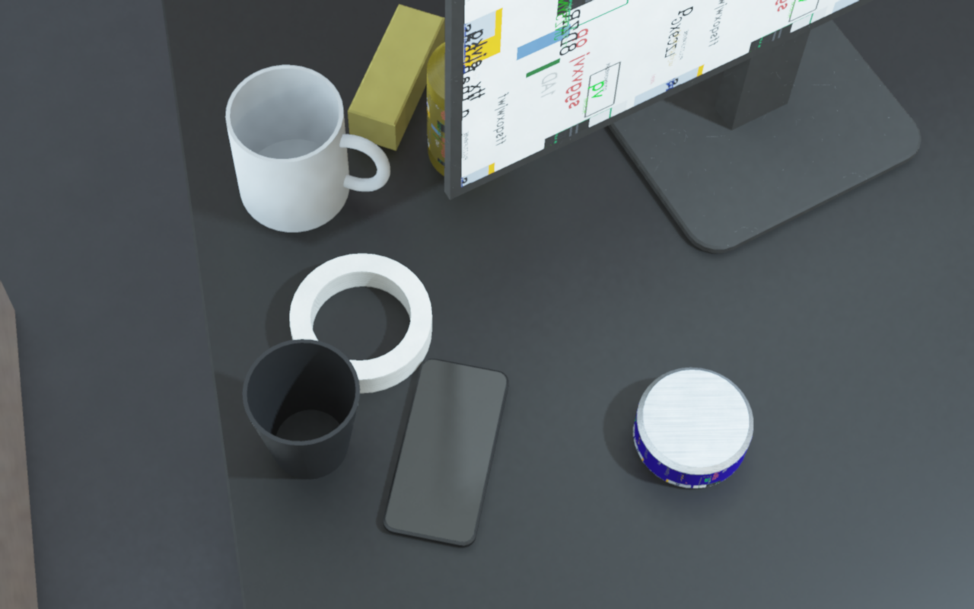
Verify: the block at pixel (396, 77) has smaller depth from the camera than pixel (21, 132). yes
Is pixel (534, 282) less than 3.3 m away from where the picture was taken? yes
Range to pixel (466, 381)? Give it in m. Round it. Depth: 1.3 m.
How far does the camera sit from the monitor at pixel (691, 141)? Give it in m. Round it. It's roughly 1.4 m from the lens.
How far does the mug at pixel (293, 129) lie from the point of view of this shot? Give it in m. Round it. Its depth is about 1.4 m.
Need depth of pixel (642, 113) from the camera. Give it in m. Round it. 1.4 m, roughly.
